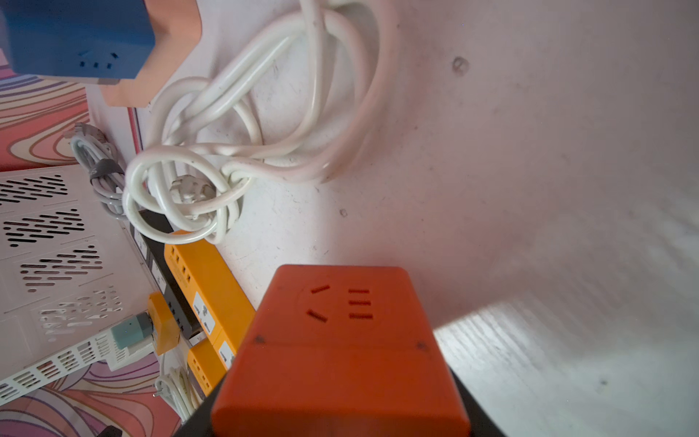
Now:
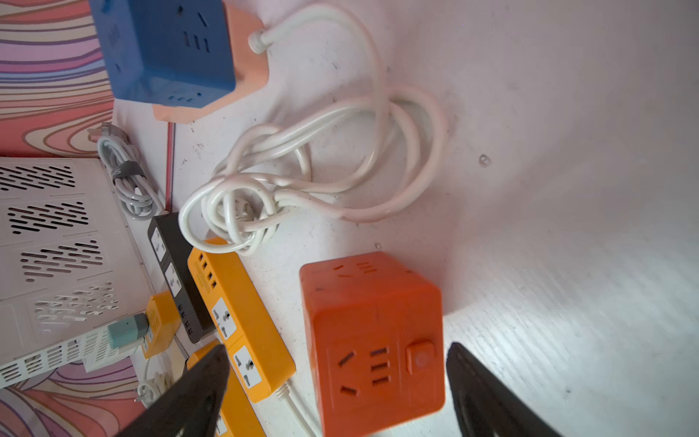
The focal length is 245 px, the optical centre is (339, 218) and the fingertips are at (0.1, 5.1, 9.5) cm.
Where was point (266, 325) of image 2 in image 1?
[249, 316]
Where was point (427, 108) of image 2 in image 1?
[371, 5]
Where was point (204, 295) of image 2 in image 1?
[184, 290]
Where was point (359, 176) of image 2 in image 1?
[308, 125]
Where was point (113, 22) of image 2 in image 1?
out of view
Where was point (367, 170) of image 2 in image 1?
[314, 114]
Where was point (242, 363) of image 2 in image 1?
[227, 359]
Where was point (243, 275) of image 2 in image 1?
[220, 264]
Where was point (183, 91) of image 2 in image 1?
[91, 51]
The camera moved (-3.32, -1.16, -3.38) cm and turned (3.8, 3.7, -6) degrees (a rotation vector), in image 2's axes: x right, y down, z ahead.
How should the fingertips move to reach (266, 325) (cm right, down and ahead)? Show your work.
In image 1: (249, 316)
Lens distortion: small
With the camera's turn undone = (249, 316) rotated by (-3.8, -3.7, 6) degrees = (216, 327)
Disparity in x = 216 - 266 = -50 px
Pixels from centre = 216 - 339 = -123 px
Depth = (focal length · move right - pixels from centre · move ahead) / disparity = (245 · (-3.32) - (-123) · (-3.38)) / (-50) = (-813.4 - 415.74) / (-50) = -1229.14 / (-50) = 24.6 cm
Right of the camera ≈ -7.3 cm
Down from the camera ≈ 10.1 cm
Offset = (right, down, depth) - fingertips = (-7.3, 10.1, 24.6) - (0.1, 5.1, 9.5) = (-7.4, 5.0, 15.1) cm
Between the fingers? no
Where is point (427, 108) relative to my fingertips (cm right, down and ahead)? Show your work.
In image 1: (371, 5)
Lens distortion: small
With the camera's turn undone = (371, 5) rotated by (-3.8, -3.7, 6) degrees = (374, 37)
Disparity in y = 37 - 108 = -71 px
Pixels from centre = 37 - 218 = -181 px
Depth = (focal length · move down - pixels from centre · move ahead) / disparity = (245 · (-1.16) - (-181) · (-3.38)) / (-71) = (-284.2 - 611.78) / (-71) = -895.98 / (-71) = 12.6 cm
Right of the camera ≈ 4.6 cm
Down from the camera ≈ -5.3 cm
Offset = (right, down, depth) - fingertips = (4.6, -5.3, 12.6) - (0.1, 5.1, 9.5) = (4.5, -10.4, 3.1) cm
Between the fingers? no
